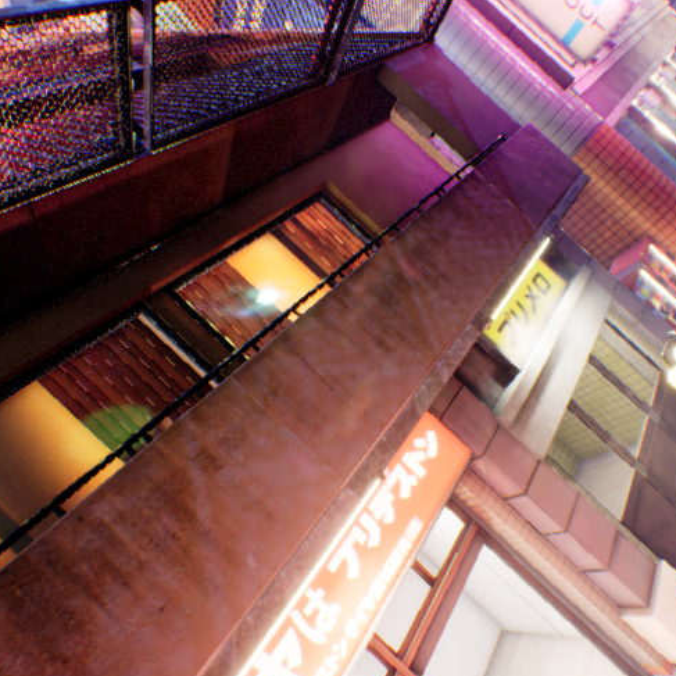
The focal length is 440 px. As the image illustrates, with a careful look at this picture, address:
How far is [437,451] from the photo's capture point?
4489 mm

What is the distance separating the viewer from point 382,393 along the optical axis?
338 cm

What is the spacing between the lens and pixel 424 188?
23.1ft

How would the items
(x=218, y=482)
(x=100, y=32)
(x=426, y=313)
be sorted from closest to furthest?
1. (x=218, y=482)
2. (x=426, y=313)
3. (x=100, y=32)

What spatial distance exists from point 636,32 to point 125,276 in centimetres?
1785

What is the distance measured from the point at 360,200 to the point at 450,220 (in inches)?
78.8

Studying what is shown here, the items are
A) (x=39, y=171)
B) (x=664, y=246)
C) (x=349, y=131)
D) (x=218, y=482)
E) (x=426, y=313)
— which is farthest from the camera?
(x=664, y=246)

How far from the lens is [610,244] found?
33.1ft

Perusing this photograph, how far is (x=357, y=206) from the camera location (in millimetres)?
6296

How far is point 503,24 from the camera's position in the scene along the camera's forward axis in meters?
9.79

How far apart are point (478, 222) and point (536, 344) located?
186 centimetres

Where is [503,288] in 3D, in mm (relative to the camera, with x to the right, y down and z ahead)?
(1724, -511, 4530)

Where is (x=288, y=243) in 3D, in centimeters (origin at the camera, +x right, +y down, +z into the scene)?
(-68, -132, 637)

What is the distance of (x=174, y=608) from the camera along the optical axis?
2.32 m

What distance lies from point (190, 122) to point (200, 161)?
0.58m

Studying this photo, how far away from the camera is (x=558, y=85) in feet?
32.0

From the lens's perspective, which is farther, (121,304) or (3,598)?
(121,304)

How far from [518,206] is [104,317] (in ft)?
15.4

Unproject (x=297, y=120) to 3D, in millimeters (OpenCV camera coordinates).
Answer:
(-451, -2532, 5311)

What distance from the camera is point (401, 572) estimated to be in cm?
378

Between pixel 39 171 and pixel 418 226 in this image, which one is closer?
pixel 39 171

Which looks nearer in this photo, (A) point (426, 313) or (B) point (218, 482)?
(B) point (218, 482)

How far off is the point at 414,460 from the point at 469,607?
4589 mm
